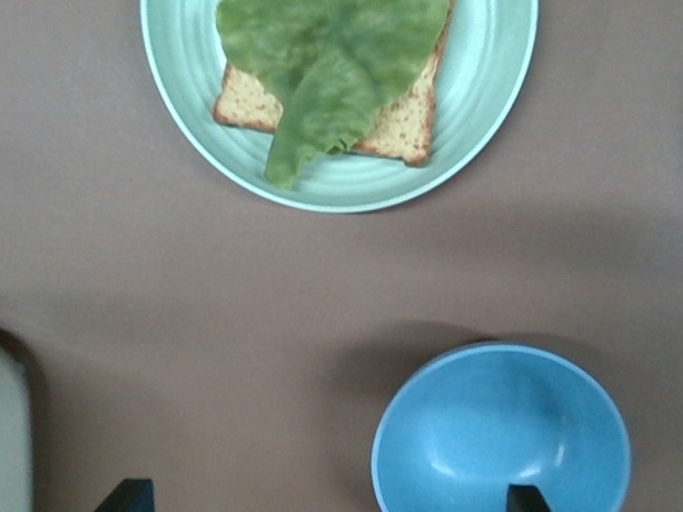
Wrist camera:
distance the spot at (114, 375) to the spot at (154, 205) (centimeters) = 11.0
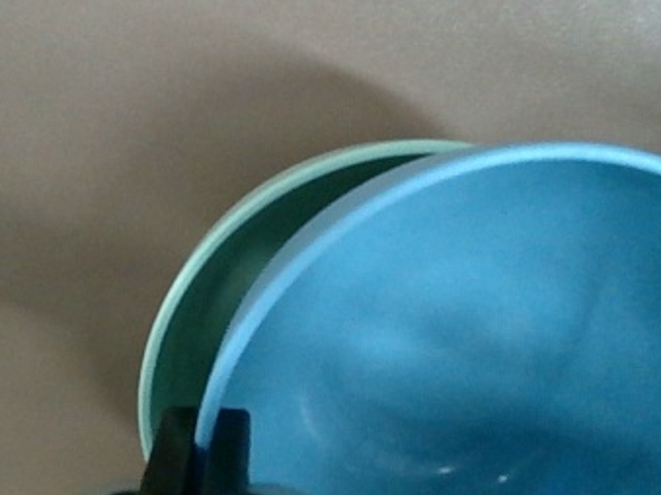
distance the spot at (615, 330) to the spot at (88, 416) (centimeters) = 16.2
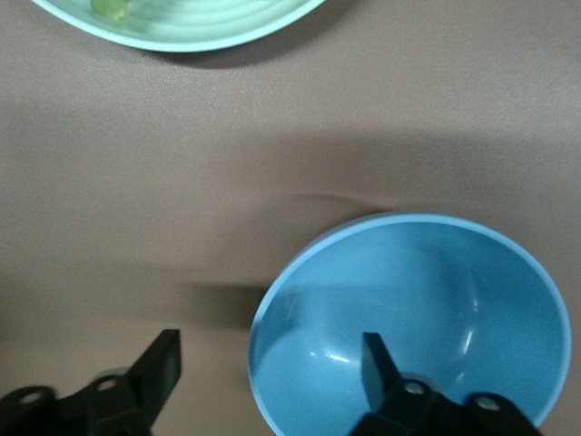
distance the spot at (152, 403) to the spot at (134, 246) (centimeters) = 9.7
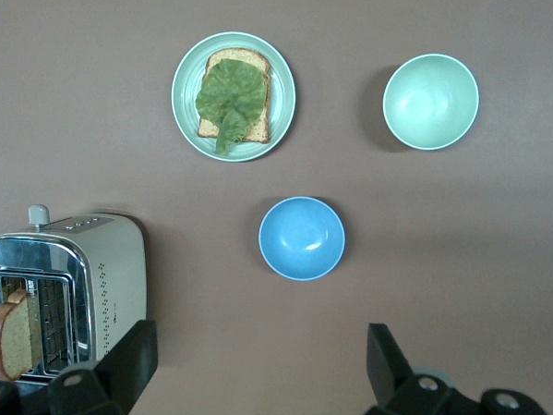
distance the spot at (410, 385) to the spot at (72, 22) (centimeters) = 72.2
